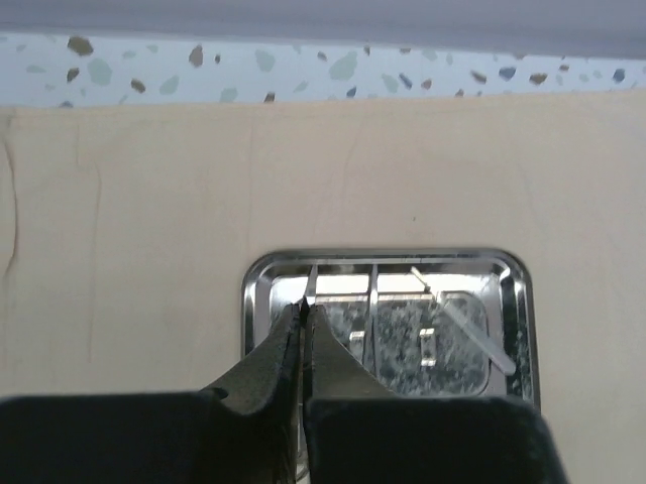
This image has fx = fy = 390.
the tray at pixel column 384, row 255 z distance from camera (inches):
13.0
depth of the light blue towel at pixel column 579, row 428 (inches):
not visible
pixel column 60, row 16 range from camera (inches):
12.9
pixel column 67, row 98 depth value (inches):
12.6
